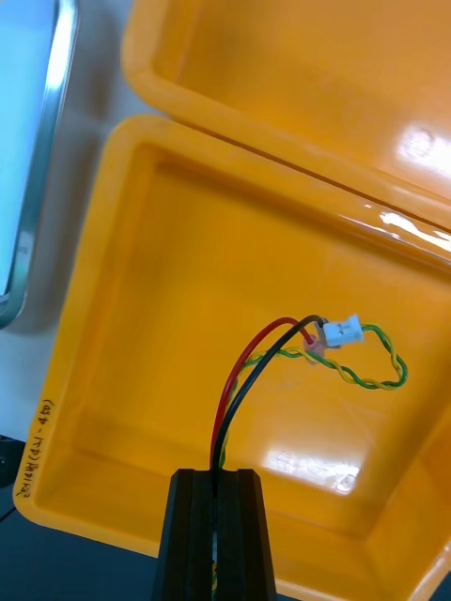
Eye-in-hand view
Q1. Say how far the point at (105, 314) is from the point at (64, 21). Measure in m. Use a full sentence.
A1. The segment joining the point at (105, 314) and the point at (64, 21) has a length of 0.193 m.

Q2. Distance from camera: which is greater, the point at (105, 314) or the point at (64, 21)? Use a full sentence.
A2. Looking at the point at (105, 314) and the point at (64, 21), the one further back is the point at (105, 314).

Q3. What depth would a depth sensor at the camera report for the point at (105, 525) (m)? Use a full sentence.
A3. By my estimate, the point at (105, 525) is 0.287 m from the camera.

Q4. Please tell me the depth of the point at (406, 142) as seen from the camera. Measure in m. Use a full sentence.
A4. In camera coordinates, the point at (406, 142) has a depth of 0.261 m.

